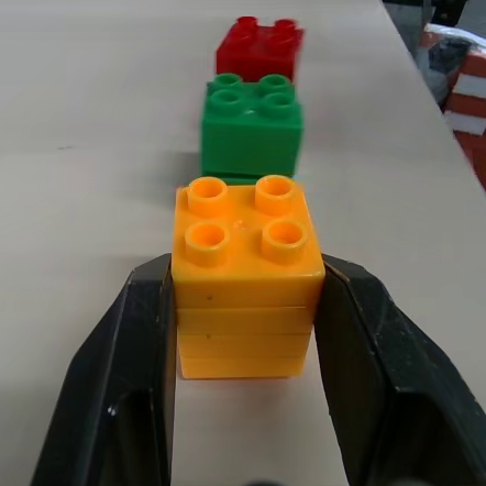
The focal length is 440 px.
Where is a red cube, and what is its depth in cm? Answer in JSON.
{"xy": [261, 47], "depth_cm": 16.7}
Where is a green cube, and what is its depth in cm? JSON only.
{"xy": [251, 123], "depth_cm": 12.6}
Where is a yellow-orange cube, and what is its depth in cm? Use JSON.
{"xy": [244, 272], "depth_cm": 8.7}
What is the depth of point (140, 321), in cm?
7.3
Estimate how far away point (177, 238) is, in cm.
9.6
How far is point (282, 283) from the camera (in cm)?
8.6
